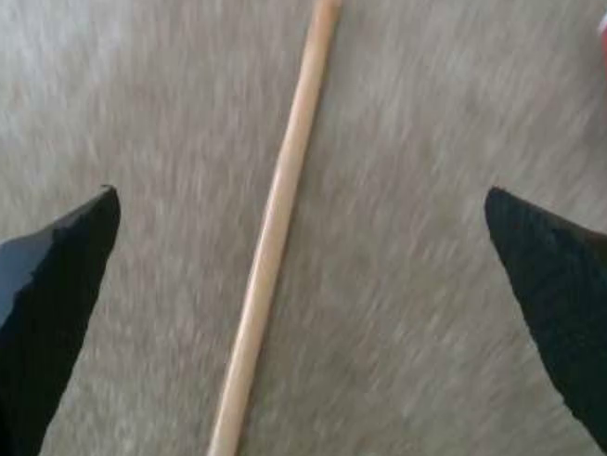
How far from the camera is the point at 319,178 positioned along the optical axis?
0.836ft

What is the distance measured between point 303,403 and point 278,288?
4.5cm

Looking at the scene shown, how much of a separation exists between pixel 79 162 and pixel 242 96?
0.110 metres

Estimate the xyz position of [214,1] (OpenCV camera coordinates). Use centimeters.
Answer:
(-6.5, -12.3, 31.7)

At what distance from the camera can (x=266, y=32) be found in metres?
0.300

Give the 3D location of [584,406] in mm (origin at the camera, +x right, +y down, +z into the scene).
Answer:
(56, 27, 95)

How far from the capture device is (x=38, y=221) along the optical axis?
265 mm

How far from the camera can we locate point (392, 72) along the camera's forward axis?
0.276 metres

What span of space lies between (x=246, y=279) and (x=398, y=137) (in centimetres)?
10.4

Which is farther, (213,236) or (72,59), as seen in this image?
(72,59)

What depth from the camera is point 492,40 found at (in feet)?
0.904

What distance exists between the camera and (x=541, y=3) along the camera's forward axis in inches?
11.08

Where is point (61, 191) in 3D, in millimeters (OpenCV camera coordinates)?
(-153, -17, 271)

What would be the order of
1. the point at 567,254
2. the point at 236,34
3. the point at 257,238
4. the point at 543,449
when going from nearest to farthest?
the point at 567,254
the point at 543,449
the point at 257,238
the point at 236,34

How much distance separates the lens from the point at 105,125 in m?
0.286

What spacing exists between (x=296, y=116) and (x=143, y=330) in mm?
124

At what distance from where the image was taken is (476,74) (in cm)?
26.8

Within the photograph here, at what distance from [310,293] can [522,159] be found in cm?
12.4

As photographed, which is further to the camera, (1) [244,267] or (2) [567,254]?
(1) [244,267]

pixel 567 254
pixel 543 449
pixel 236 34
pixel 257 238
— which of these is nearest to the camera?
pixel 567 254

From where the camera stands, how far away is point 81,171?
27.5 cm

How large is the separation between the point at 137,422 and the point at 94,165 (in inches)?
5.03

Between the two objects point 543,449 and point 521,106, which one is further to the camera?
point 521,106
